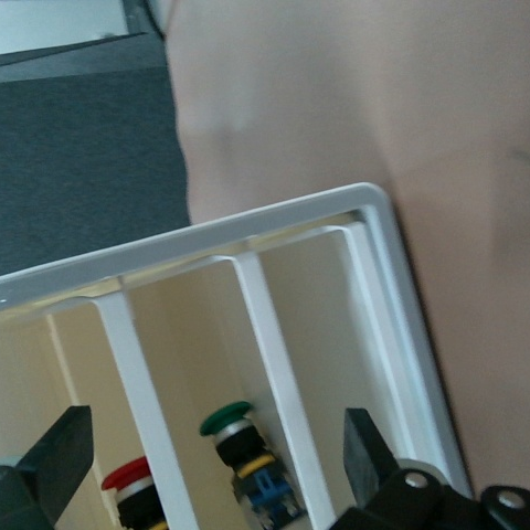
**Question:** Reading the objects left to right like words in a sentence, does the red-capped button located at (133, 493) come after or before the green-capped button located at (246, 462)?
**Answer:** before

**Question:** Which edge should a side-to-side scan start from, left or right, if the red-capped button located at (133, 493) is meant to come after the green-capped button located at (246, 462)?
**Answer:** right

